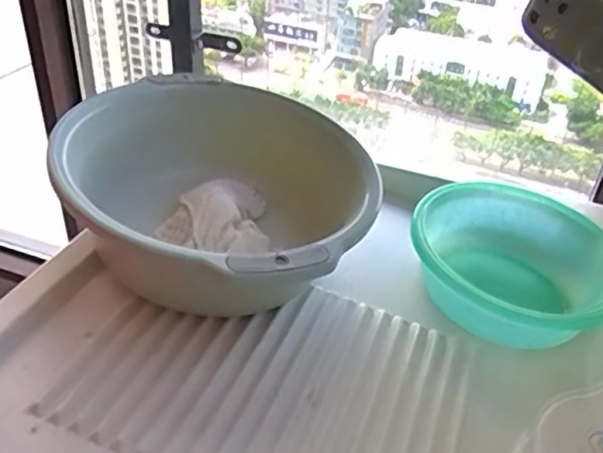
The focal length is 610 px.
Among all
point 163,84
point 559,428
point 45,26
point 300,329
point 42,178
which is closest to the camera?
point 559,428

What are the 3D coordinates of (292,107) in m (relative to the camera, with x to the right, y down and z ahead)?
(-0.010, -0.140, 0.721)

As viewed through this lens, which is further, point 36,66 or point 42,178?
point 42,178

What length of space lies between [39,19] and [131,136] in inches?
15.86

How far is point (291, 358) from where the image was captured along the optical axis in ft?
1.900

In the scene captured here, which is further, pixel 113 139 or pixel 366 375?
pixel 113 139

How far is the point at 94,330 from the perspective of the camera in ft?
1.857

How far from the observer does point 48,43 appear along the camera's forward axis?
3.211 ft

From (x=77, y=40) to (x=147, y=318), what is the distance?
1.971 feet

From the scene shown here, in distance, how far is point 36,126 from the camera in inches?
40.56

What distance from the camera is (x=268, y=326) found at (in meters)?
0.598

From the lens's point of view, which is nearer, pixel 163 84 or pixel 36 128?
pixel 163 84

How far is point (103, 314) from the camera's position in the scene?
57.6 centimetres

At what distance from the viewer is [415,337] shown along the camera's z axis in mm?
614

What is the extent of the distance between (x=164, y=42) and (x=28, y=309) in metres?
0.618

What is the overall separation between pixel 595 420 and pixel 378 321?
21.5 cm

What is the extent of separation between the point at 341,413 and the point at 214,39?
0.736 meters

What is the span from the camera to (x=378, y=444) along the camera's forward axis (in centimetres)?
51.3

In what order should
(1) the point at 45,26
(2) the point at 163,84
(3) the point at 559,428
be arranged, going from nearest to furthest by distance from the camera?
(3) the point at 559,428 < (2) the point at 163,84 < (1) the point at 45,26

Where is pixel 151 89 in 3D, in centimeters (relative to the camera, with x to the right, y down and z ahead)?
(-16.7, -15.2, 68.3)

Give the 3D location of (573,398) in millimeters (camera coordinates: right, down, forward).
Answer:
(233, 148, 528)

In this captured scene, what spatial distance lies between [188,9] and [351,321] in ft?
2.055

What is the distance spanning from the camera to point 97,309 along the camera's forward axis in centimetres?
57.7
